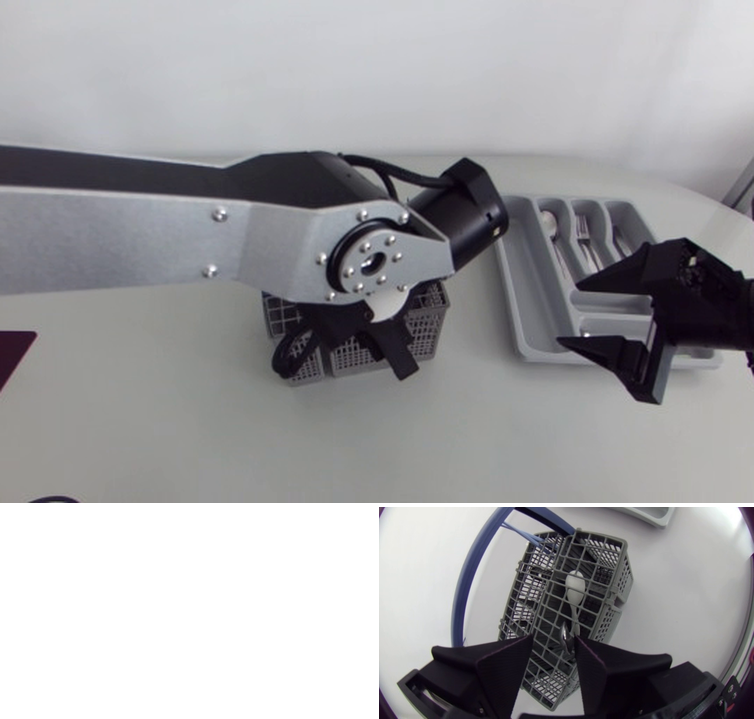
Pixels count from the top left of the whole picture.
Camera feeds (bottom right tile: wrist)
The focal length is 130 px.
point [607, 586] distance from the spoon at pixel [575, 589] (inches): 1.4
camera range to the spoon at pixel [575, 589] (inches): 5.4
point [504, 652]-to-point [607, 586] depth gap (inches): 2.2
